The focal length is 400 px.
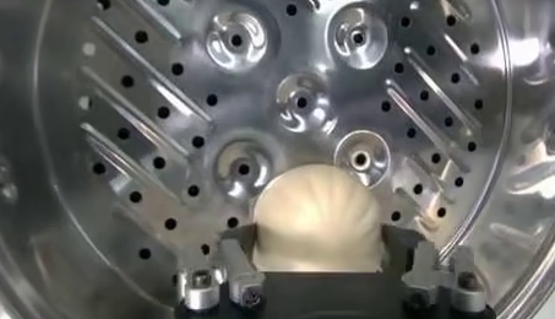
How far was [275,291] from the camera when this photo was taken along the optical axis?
6.11 inches

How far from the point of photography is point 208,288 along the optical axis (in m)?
0.145

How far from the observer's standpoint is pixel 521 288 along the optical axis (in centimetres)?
21.0

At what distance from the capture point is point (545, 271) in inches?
7.82

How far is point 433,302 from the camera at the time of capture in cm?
14.5

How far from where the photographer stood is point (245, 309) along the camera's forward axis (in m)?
0.145

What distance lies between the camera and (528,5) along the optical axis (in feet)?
0.725

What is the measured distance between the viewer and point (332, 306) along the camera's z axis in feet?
0.476
